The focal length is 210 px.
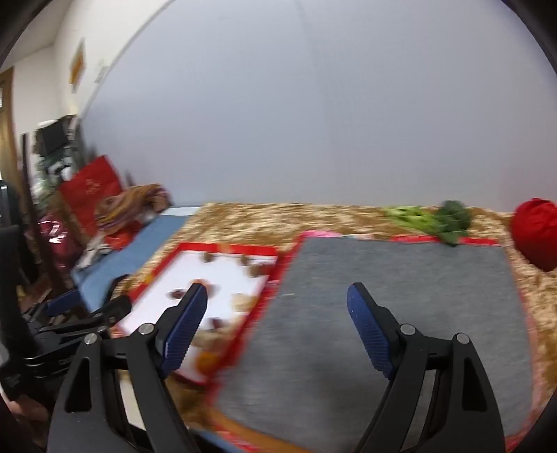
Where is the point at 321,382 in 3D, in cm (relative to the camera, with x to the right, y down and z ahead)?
(4.8, 16.1, 18.3)

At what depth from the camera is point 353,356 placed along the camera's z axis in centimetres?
20.3

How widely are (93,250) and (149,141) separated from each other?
464mm

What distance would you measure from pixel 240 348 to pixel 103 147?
4.187 ft

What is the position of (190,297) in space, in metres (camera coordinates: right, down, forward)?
(-0.040, 0.031, 0.090)

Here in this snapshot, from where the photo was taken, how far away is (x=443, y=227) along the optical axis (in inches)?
12.48

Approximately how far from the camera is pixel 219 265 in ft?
1.290

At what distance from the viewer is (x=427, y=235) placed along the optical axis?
0.343 metres

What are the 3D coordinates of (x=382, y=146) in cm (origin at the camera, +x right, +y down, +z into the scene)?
(21.4, -17.0, 37.4)

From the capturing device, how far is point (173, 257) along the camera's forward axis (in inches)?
17.34

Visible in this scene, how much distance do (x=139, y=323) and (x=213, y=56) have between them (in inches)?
24.66

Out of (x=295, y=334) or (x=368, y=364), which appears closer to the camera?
(x=368, y=364)

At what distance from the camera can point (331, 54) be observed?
1.020 feet

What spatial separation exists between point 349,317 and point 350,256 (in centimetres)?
11.5

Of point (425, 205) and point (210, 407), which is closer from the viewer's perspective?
point (210, 407)

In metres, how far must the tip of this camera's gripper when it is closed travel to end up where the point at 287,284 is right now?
0.194

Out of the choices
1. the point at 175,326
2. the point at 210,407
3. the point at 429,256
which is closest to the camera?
the point at 175,326

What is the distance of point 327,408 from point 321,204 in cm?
43.1

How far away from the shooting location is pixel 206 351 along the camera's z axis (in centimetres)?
23.1

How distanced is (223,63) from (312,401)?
2.177 feet

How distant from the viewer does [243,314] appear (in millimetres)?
284

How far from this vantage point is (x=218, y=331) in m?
0.261

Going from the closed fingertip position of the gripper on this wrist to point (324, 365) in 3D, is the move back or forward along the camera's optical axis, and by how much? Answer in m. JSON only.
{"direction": "forward", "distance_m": 0.072}

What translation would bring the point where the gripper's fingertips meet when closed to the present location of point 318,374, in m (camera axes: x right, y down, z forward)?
(0.044, 0.120, 0.063)

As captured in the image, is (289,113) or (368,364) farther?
(289,113)

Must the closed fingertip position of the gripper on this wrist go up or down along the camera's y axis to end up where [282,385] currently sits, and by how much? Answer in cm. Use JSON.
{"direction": "down", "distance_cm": 12.5}

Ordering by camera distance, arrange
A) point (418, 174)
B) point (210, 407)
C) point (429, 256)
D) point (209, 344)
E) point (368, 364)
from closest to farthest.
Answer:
1. point (210, 407)
2. point (368, 364)
3. point (209, 344)
4. point (429, 256)
5. point (418, 174)
